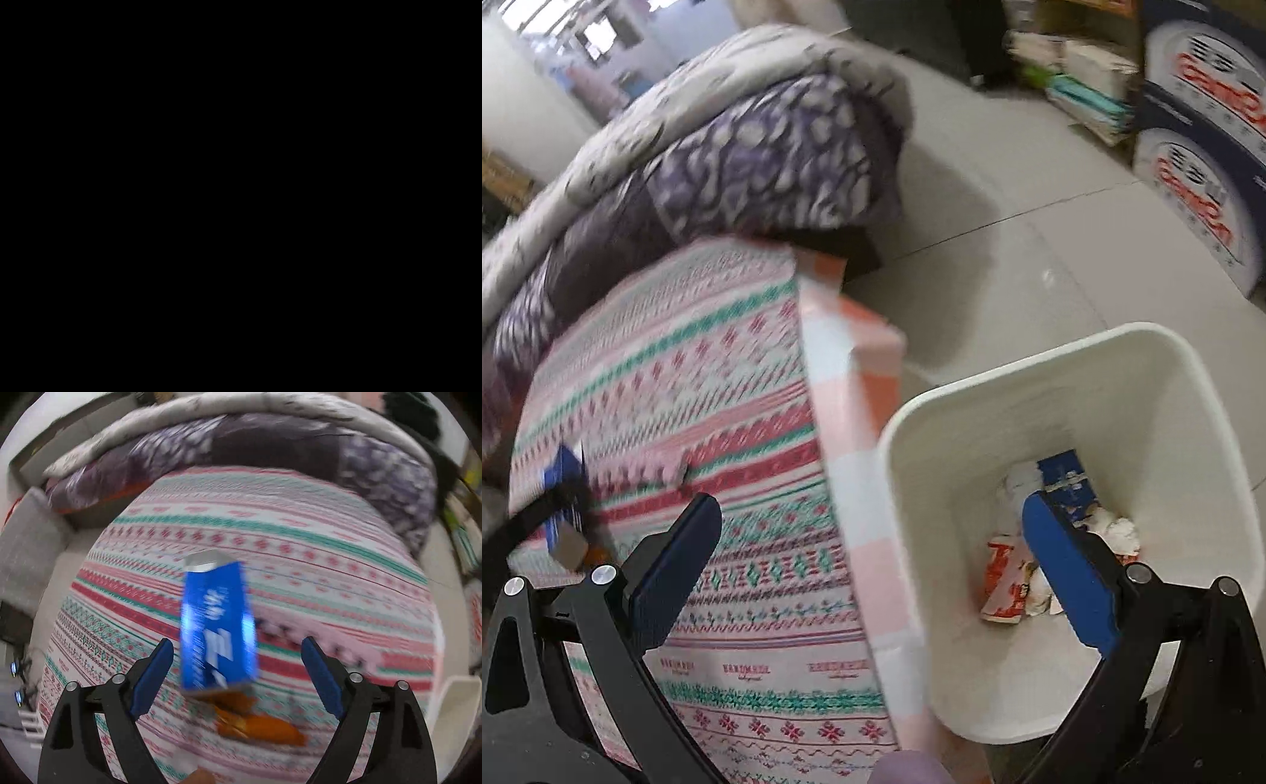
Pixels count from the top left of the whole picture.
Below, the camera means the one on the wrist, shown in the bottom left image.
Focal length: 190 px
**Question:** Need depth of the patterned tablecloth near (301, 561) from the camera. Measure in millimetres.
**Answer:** 194

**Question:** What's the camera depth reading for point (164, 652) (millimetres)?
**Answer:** 96

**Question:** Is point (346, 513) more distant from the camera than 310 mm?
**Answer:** no

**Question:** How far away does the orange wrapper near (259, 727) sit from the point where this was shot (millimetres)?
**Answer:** 120

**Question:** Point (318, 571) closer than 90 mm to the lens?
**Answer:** no

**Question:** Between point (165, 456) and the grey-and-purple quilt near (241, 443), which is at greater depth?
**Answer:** point (165, 456)

